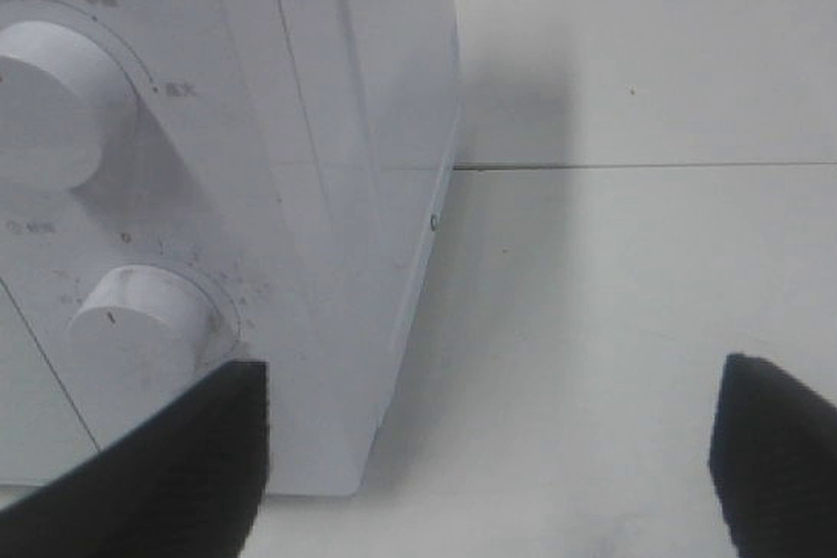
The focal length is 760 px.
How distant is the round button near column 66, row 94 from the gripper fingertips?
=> Approximately 12.1 cm
